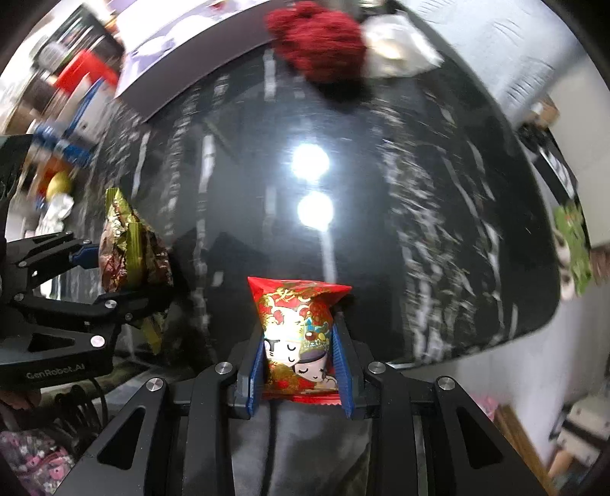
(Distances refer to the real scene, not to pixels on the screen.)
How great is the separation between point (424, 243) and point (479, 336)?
69mm

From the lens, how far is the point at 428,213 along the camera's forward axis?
0.411ft

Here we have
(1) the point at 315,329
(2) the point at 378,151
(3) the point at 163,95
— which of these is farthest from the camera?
(3) the point at 163,95

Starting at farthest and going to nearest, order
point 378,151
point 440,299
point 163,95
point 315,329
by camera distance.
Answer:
point 163,95
point 378,151
point 440,299
point 315,329

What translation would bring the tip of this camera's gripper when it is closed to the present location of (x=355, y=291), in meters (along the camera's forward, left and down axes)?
(0.000, -0.030, -0.019)

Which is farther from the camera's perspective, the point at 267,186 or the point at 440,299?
the point at 267,186

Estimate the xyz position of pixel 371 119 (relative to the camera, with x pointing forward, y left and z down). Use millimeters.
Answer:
(142, -51, -101)

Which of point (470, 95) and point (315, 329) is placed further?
point (470, 95)

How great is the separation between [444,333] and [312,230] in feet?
0.334

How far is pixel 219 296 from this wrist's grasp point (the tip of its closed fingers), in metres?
0.059

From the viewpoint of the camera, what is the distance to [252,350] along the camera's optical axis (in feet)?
0.274

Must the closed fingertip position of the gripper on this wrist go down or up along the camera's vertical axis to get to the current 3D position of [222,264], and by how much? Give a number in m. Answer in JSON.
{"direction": "up", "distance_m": 0.034}

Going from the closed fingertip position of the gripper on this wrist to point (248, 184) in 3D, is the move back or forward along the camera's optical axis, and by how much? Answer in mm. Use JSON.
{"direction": "forward", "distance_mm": 25}

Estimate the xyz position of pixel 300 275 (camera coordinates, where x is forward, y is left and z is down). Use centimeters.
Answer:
(13.8, 0.0, 0.9)

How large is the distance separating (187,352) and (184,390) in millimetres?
97

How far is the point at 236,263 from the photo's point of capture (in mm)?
148

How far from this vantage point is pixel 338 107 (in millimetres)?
149

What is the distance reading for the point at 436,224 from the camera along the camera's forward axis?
0.405ft

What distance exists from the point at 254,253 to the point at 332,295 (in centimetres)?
6.2

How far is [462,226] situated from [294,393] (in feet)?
0.432

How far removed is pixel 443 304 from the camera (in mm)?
116

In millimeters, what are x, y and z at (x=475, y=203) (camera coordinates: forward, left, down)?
(118, -114, -37)

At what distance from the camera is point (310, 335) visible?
0.299ft

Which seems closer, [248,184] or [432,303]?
[432,303]

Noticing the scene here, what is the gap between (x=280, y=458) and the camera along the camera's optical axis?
0.121m

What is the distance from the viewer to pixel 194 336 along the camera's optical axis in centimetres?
14.9

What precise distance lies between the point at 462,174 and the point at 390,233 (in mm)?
70
